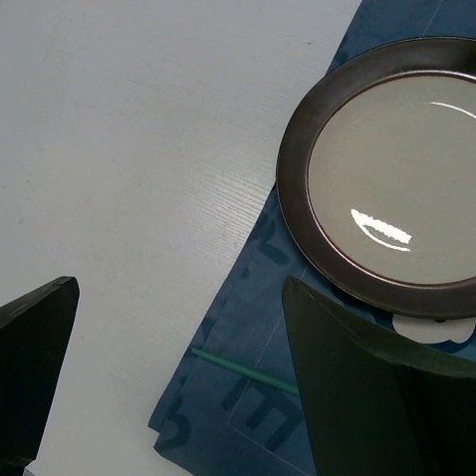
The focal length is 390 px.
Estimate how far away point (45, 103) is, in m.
0.44
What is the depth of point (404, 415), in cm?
6.7
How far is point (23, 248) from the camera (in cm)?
41.1
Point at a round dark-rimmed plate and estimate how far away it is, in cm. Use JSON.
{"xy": [395, 162], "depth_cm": 31.9}
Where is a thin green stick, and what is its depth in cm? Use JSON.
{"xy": [240, 369], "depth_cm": 33.0}
